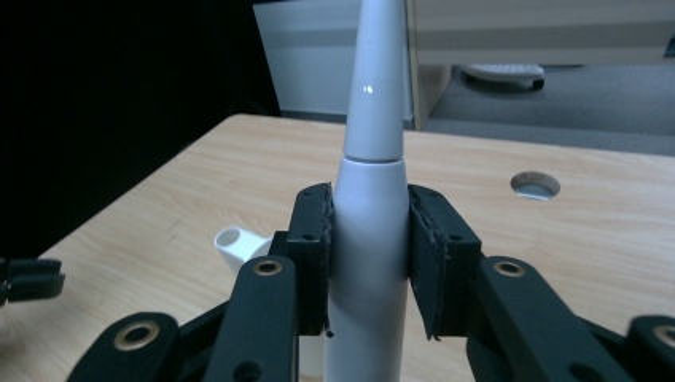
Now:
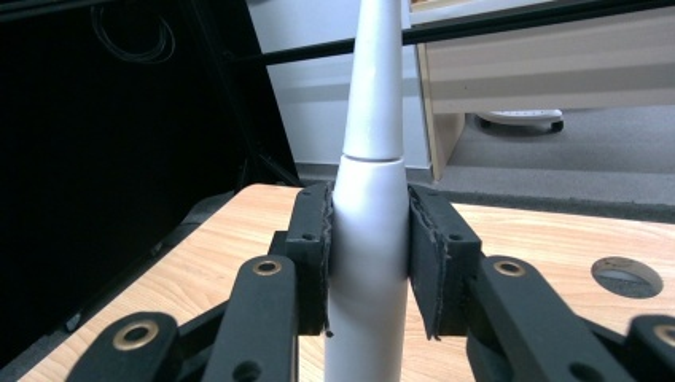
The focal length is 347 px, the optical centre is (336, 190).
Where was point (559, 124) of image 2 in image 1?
[540, 83]
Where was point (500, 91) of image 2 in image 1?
[483, 44]
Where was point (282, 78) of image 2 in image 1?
[269, 21]
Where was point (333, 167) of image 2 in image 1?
[320, 116]
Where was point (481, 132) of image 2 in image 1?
[465, 88]
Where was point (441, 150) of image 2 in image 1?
[424, 101]
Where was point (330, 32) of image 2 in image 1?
out of view
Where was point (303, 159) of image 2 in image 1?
[289, 107]
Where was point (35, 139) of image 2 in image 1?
[18, 67]
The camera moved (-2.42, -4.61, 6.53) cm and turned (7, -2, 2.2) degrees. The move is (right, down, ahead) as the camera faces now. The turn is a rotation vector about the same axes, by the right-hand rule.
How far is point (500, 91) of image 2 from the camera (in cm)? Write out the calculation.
In image 1: (483, 44)
Lens distortion: small
With the camera's turn undone = (483, 44) rotated by (-7, 2, -2.2) degrees = (486, 84)
Disparity in x = 486 - 500 = -14 px
Pixels from centre = 486 - 336 = 150 px
Depth = (focal length · move right - pixels from centre · move ahead) / disparity = (347 · (-2.42) - 150 · 6.53) / (-14) = (-839.74 - 979.5) / (-14) = -1819.24 / (-14) = 129.9 cm
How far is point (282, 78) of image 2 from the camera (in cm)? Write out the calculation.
In image 1: (269, 21)
Lens distortion: small
With the camera's turn undone = (269, 21) rotated by (-7, 2, -2.2) degrees = (279, 74)
Disparity in y = 74 - 78 = -4 px, too small to triangulate
Depth ≈ 163.8 cm
